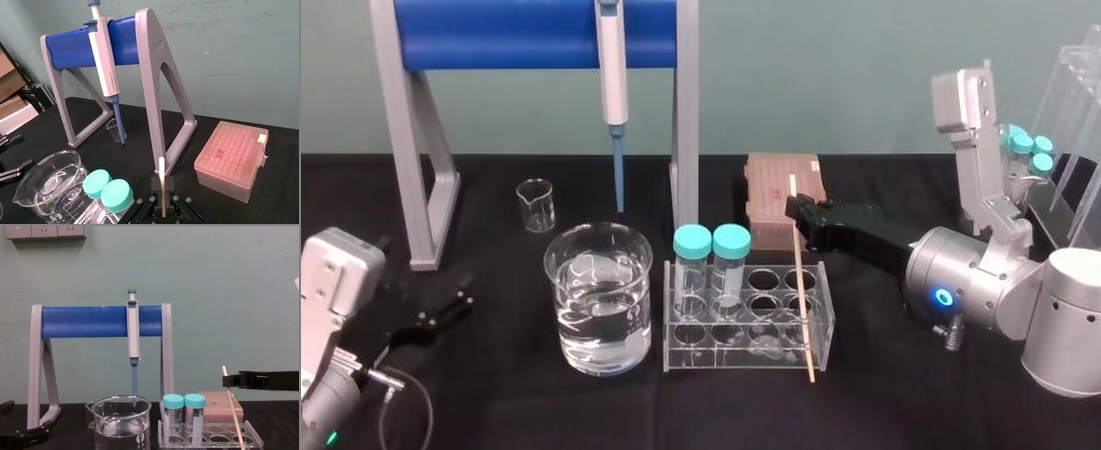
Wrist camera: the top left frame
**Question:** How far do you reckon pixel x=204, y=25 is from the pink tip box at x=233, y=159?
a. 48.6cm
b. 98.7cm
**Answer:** a

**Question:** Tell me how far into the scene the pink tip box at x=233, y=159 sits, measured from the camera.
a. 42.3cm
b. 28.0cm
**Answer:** b

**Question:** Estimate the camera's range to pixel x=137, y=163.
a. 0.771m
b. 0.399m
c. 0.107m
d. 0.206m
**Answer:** b

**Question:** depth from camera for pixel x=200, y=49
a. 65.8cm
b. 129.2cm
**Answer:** a

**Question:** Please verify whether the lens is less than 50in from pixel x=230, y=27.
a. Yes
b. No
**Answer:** a

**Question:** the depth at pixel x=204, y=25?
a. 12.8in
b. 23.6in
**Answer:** b

